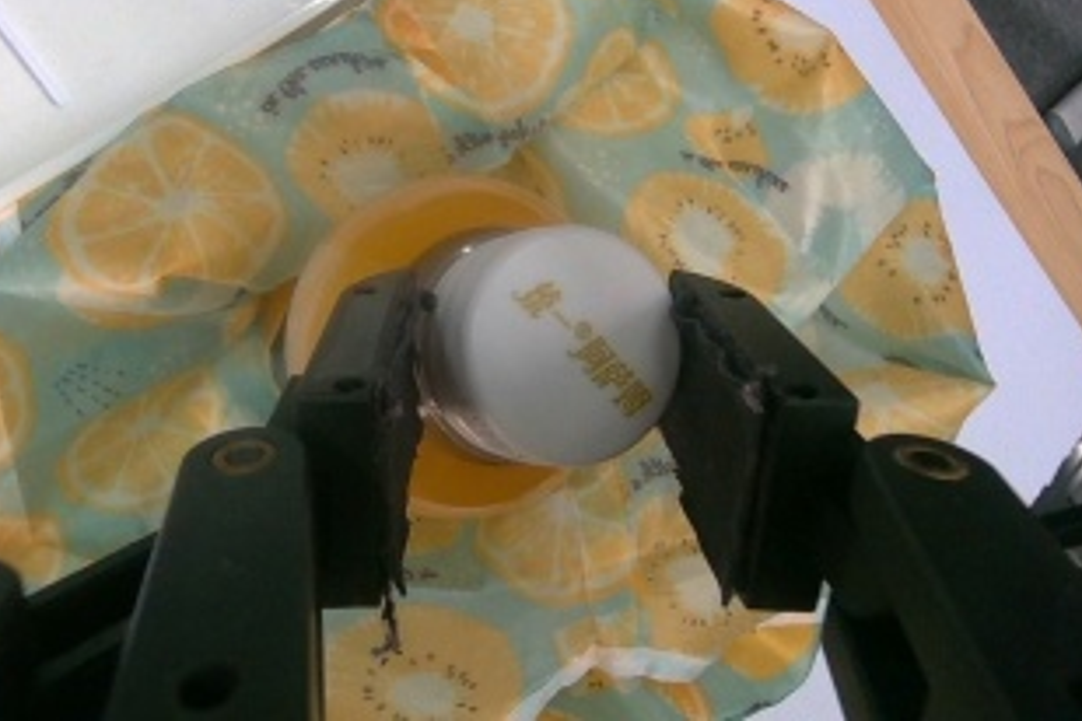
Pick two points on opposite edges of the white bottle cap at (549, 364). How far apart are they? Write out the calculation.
Physical size ≈ 2.8 cm
Endpoints: (549, 229), (549, 463)
Size in pixels = 463 − 229 = 234 px
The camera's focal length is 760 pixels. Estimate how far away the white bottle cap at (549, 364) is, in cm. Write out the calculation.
Distance from the camera = focal length × physical size ÷ size in pixels = 760 × 2.8 ÷ 234 = 9.1 cm
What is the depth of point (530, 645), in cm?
18.6
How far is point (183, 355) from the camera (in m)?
0.199
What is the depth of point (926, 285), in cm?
20.1
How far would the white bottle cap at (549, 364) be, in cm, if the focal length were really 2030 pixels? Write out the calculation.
Distance from the camera = focal length × physical size ÷ size in pixels = 2030 × 2.8 ÷ 234 = 24.3 cm
